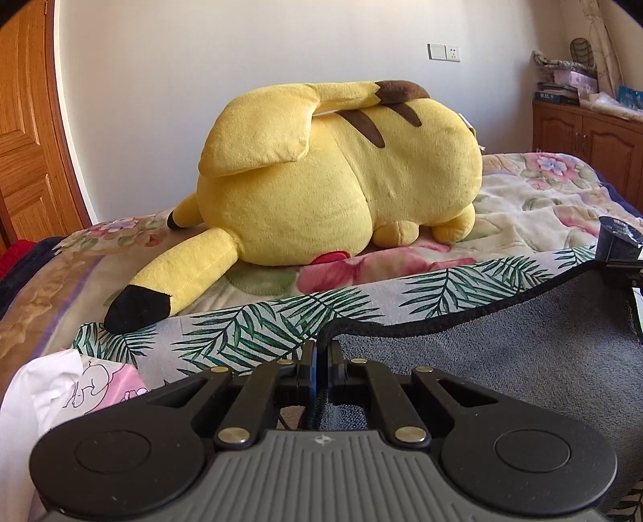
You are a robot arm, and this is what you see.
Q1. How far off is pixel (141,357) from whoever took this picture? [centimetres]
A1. 20.6

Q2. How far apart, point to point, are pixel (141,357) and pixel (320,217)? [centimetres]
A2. 22.0

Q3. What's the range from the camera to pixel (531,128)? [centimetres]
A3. 119.8

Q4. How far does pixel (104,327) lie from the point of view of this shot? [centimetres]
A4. 22.7

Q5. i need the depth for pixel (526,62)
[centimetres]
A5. 98.7

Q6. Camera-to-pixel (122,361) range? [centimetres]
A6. 20.5

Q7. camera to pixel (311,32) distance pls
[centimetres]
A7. 93.7

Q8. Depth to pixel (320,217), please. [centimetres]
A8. 30.8

